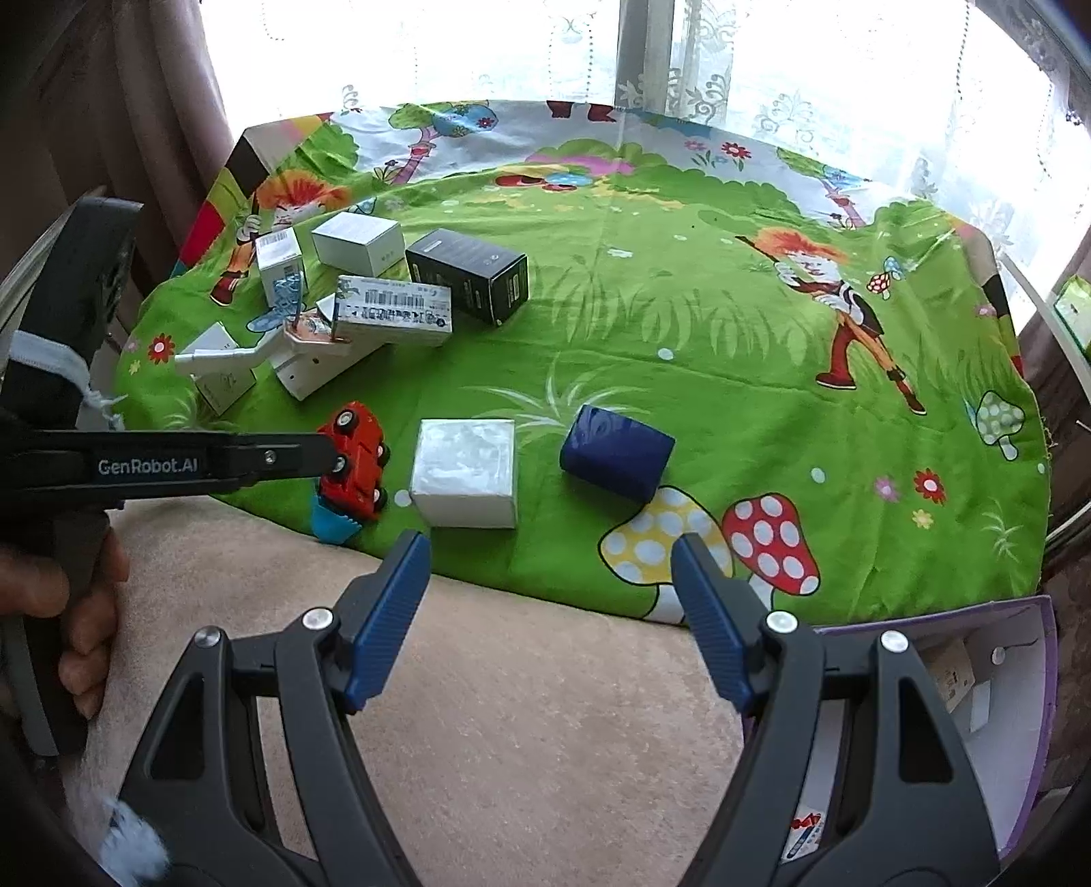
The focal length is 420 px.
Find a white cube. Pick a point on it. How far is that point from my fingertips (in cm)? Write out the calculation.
Where the fingertips would meet: pixel (554, 540), depth ≈ 12.9 cm
White cube: pixel (468, 471), depth ≈ 17.0 cm
Ahead = object depth - fingertip depth = 17.0 - 12.9 = 4.1 cm
Right of the fingertips ≈ -3.5 cm
Down from the fingertips ≈ -1.7 cm
Total distance = sqrt(ahead^2 + right^2 + down^2) = sqrt(4.1^2 + (-3.5)^2 + (-1.7)^2) = 5.7 cm
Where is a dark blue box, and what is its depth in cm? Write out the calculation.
Position in the image: (616, 457)
Edges: (568, 433), (662, 473)
Apparent span = sqrt((662 - 568)^2 + (473 - 433)^2) = 102 px
True span ≈ 4.8 cm
Depth = focal length * true span / apparent span = 420 * 4.8 / 102 = 19.8 cm
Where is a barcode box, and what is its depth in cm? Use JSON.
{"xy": [396, 310], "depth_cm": 22.7}
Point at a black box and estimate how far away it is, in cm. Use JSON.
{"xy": [470, 273], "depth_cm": 24.7}
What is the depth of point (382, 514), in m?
0.192
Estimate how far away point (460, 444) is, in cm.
17.8
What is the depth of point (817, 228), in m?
0.395
